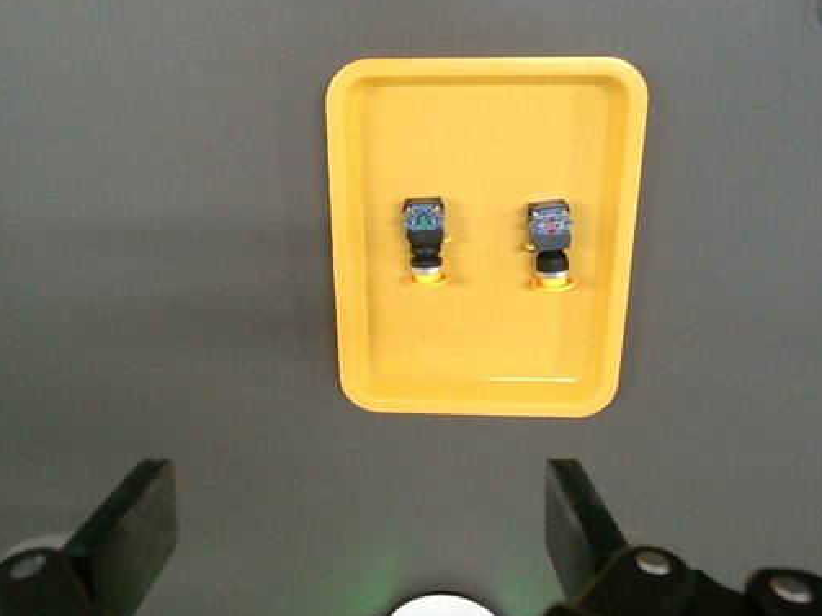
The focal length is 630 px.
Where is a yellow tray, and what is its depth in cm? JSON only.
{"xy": [492, 134], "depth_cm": 55.7}
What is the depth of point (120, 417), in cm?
68.8
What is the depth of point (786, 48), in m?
0.516
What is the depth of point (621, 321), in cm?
57.2
